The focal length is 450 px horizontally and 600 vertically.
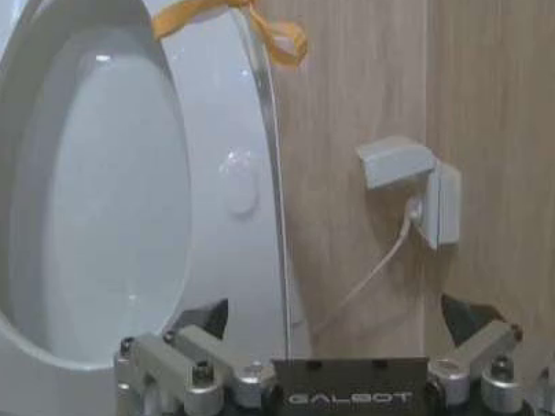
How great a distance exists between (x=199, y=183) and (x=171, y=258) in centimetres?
10.8

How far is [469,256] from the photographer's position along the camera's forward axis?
2.188 ft

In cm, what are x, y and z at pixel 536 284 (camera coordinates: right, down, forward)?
(30.9, 6.9, 50.3)

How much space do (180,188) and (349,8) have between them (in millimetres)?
422

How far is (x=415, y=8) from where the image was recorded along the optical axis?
75.8 cm

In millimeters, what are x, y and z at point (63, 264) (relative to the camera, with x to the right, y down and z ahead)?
(-228, 45, 501)

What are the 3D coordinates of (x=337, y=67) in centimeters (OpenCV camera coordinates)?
(10.5, -18.5, 76.4)

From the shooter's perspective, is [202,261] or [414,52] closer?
[202,261]

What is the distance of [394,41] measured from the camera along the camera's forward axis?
2.498 feet

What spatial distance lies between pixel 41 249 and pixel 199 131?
203 millimetres

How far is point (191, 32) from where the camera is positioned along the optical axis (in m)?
0.44

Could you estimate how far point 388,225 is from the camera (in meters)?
0.78

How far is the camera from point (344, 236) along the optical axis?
0.78 metres

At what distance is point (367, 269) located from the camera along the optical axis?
78.8 cm

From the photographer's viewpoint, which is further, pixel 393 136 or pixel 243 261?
pixel 393 136

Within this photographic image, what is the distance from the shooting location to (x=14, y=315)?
0.46 meters

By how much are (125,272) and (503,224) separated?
0.47 metres

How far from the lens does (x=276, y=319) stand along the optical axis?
421 millimetres

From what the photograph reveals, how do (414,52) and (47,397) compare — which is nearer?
(47,397)

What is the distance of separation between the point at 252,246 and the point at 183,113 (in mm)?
117

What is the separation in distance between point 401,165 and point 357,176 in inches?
4.13
